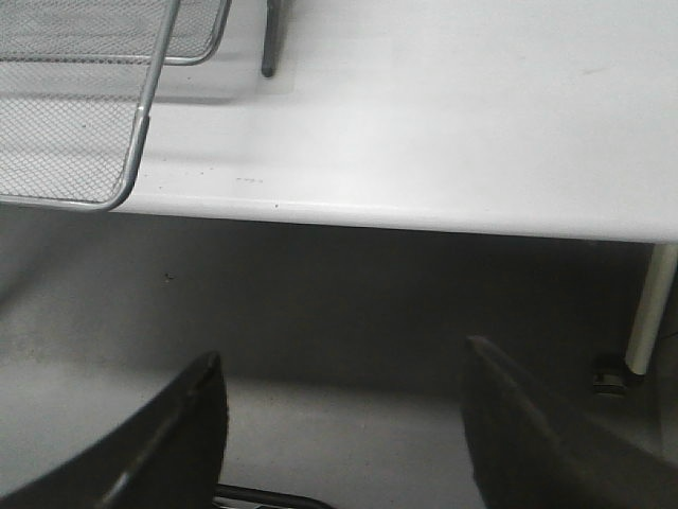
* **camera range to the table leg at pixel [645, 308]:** 83 cm
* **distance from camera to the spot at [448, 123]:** 39 cm
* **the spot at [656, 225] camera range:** 35 cm
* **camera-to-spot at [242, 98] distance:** 41 cm
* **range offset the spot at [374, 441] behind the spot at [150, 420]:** 95 cm
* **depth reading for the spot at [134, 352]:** 115 cm
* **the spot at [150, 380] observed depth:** 112 cm
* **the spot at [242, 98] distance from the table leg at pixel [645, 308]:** 73 cm
